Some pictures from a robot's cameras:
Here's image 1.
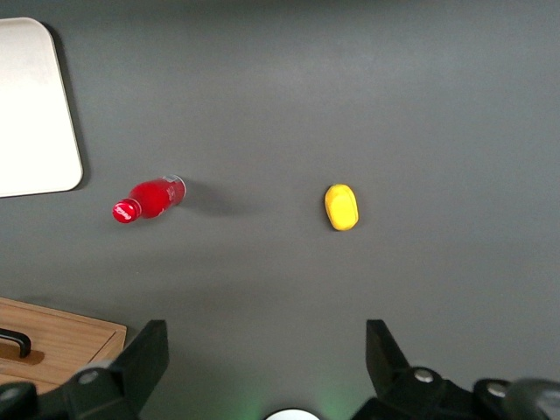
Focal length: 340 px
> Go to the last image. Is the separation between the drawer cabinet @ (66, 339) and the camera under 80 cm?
Yes.
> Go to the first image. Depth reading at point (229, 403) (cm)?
67.5 cm.
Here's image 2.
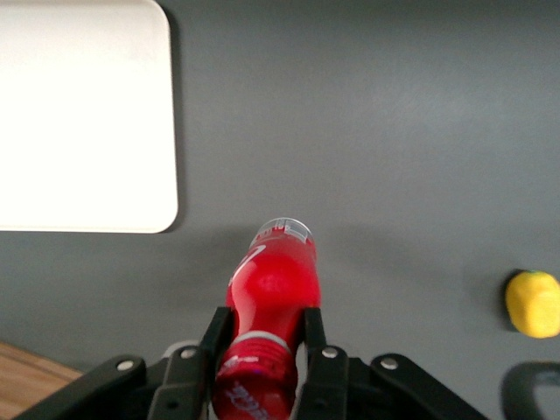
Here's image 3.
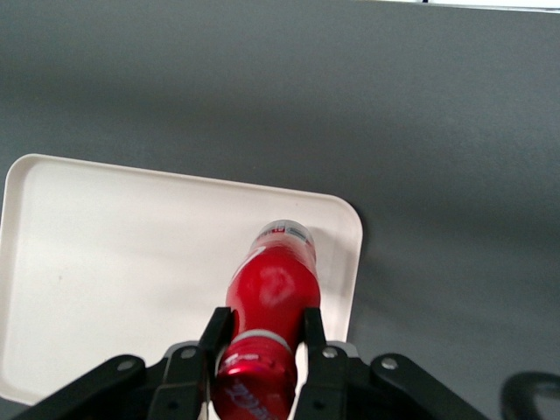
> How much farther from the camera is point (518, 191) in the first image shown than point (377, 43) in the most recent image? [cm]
30.6 cm.
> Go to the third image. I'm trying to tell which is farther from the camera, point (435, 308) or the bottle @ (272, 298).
Point (435, 308).
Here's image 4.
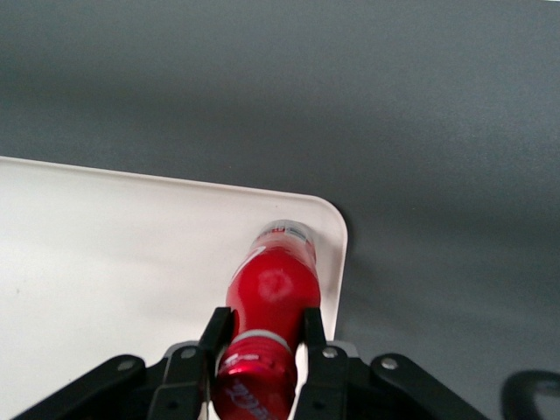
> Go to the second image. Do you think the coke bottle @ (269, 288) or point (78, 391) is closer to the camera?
Point (78, 391).
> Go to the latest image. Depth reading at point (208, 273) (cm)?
30.3 cm.
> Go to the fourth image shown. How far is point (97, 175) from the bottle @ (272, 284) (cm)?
23.9 cm.
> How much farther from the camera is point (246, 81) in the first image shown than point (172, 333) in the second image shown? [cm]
11.0 cm.
